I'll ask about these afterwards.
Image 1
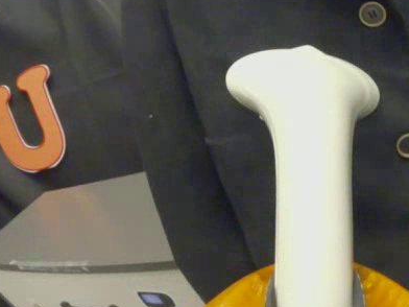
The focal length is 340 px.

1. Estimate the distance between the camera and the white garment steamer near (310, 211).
0.121 m.
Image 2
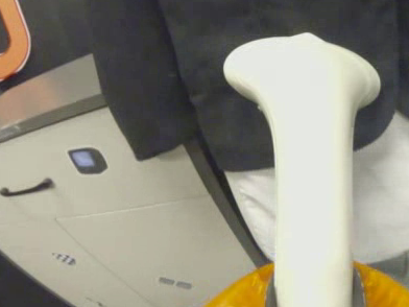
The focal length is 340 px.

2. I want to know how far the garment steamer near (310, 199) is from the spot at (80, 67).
0.496 m.
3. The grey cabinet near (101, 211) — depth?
0.435 m.
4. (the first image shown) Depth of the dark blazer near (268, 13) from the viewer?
0.250 m.
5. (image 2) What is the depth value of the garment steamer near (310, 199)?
0.123 m.
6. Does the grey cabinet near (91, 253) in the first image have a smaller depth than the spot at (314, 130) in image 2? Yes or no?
No.
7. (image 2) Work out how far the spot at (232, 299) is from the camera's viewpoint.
0.115 m.
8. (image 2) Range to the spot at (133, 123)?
0.309 m.
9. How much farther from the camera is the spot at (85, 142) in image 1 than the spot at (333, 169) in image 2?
0.757 m.
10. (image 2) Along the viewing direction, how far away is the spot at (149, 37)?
0.271 m.
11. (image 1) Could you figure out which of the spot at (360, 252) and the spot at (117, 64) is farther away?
The spot at (117, 64).
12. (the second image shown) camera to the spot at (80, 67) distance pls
0.513 m.
